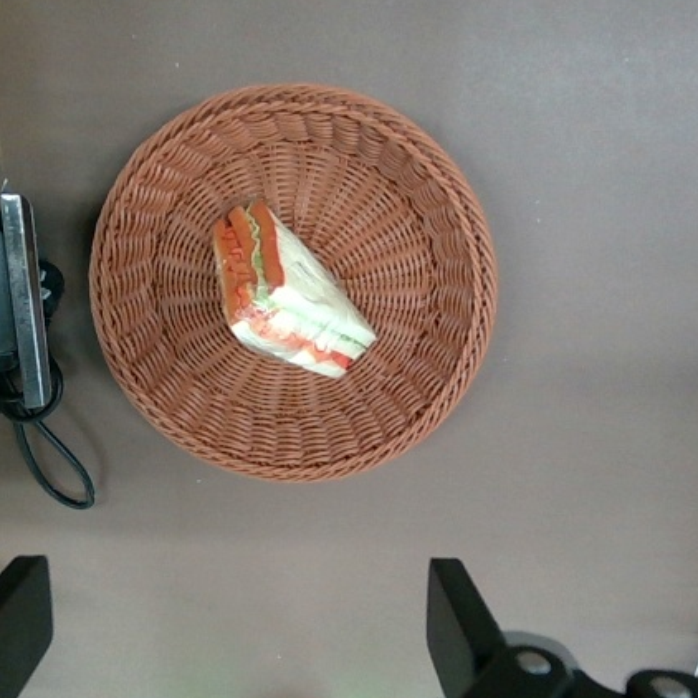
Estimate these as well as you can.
**Suppose a life-size photo of the sandwich is scaled to the real-world size of the round reddish-brown basket at (419, 386). Does it get reduced?**
no

**Which of the round reddish-brown basket at (419, 386) or the sandwich would throw a shadow covering less area if both stood equally far from a single light?**
the sandwich

